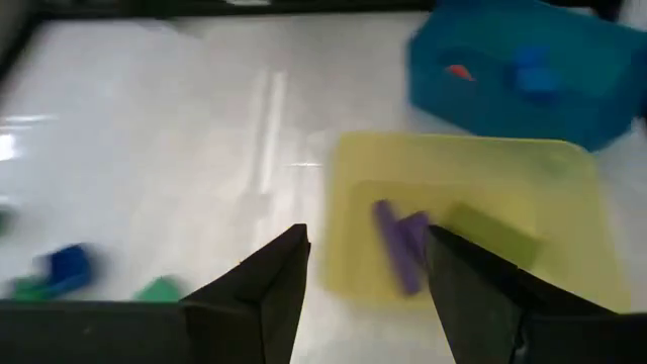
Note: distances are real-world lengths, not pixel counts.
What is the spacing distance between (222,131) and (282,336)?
305mm

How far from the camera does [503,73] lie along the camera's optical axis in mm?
347

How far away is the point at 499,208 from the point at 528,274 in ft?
0.787

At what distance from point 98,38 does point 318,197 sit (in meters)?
0.393

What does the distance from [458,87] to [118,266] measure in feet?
1.126

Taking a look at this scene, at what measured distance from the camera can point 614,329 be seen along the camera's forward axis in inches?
1.59

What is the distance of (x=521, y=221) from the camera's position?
27.8 cm

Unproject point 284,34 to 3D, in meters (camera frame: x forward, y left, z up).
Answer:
(0.410, 0.053, 0.190)

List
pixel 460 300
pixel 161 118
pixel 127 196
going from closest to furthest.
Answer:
1. pixel 460 300
2. pixel 127 196
3. pixel 161 118

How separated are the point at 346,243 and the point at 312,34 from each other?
0.880ft

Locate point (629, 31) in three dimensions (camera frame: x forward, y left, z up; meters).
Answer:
(0.286, -0.267, 0.136)

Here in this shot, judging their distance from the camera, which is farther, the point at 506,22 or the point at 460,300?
the point at 506,22

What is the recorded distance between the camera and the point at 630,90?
279mm

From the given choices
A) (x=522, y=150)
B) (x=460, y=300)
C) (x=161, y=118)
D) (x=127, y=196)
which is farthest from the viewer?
(x=161, y=118)

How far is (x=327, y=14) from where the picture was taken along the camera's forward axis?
1.372ft

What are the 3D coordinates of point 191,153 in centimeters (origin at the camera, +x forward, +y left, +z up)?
(34.0, 14.0, 3.4)

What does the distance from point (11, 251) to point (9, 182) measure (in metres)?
0.083

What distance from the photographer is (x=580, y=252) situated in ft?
0.860

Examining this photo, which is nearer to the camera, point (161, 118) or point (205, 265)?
point (205, 265)

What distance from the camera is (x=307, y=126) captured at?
0.343 metres

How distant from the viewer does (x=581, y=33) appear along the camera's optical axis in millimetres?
304

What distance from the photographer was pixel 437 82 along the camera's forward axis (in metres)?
0.299
